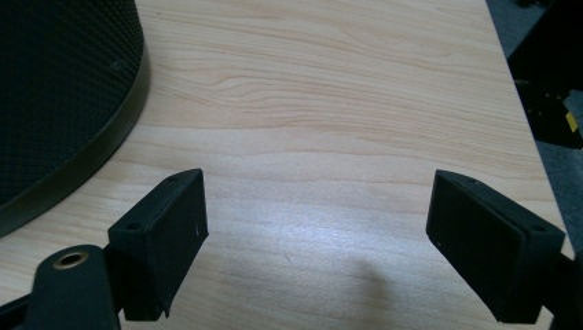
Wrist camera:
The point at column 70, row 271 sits 5.3 cm from the camera.
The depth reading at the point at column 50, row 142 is 10.4 cm.
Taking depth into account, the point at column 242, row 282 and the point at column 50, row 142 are 8.4 cm apart.
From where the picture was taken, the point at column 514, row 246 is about 6.3 cm away.
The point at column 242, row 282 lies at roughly 11.1 cm from the camera.
